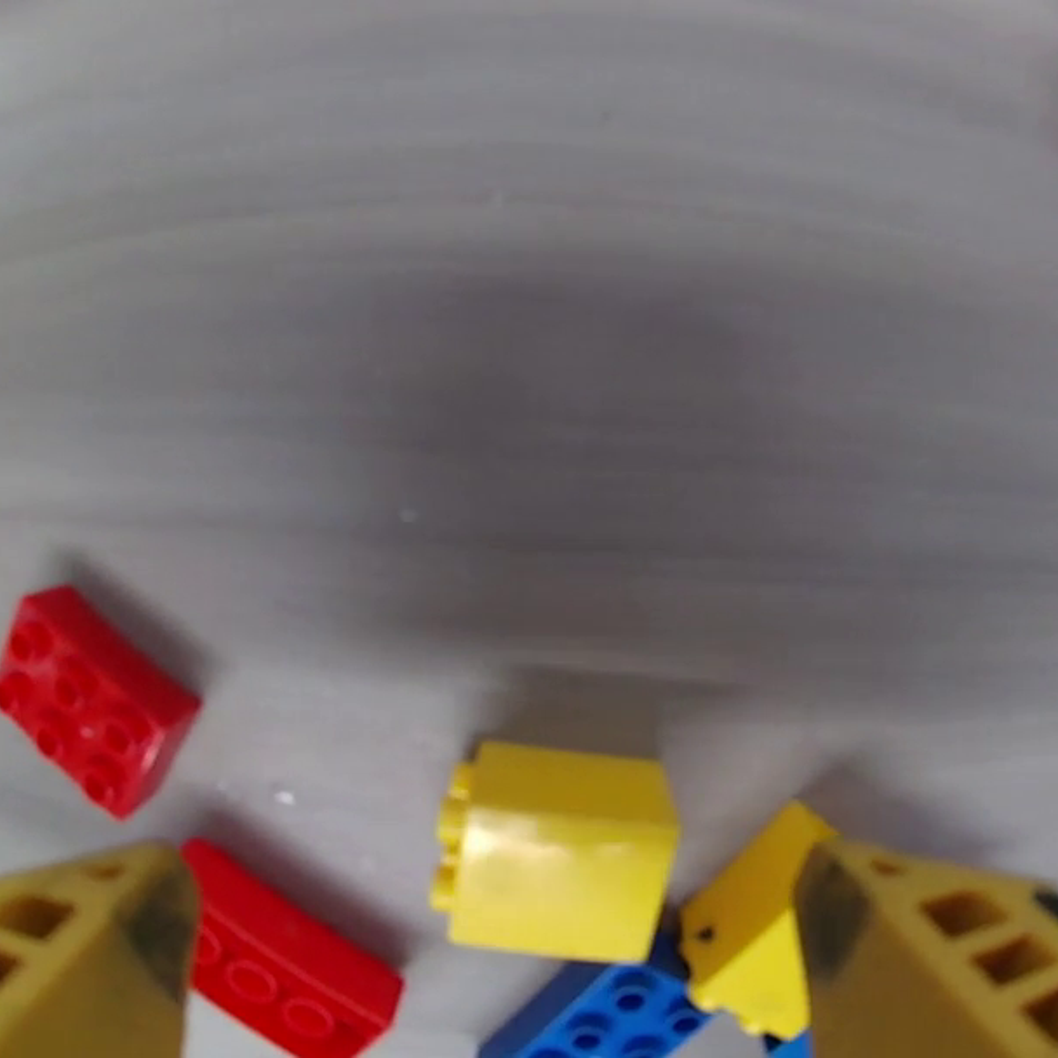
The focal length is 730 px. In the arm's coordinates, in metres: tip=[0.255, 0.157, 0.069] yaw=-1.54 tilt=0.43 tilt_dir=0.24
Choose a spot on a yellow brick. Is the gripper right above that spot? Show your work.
Yellow brick: at (562, 853)
Where the gripper would land: (532, 810)
Error right in the picture ≈ 0.006 m
Error up in the picture ≈ -0.008 m
Picture right, in the arm's axes = (cos(yaw), sin(yaw)) = (cos(-1.54), sin(-1.54)) = (0.031, -1.000)
Picture up, in the arm's axes = (-sin(yaw), cos(yaw)) = (1.000, 0.031)
Move = error right × picture right + error up × picture up = 0.006 × (0.031, -1.000) + (-0.008) × (1.000, 0.031) = (-0.008, -0.006) m
Goal = tip + move = (0.255, 0.157) + (-0.008, -0.006) = (0.247, 0.151) m
Length of the move = √((-0.008)² + (-0.006)²) = 0.010 m
Lined up (within 0.02 m)? 0.010 < 0.02, so yes
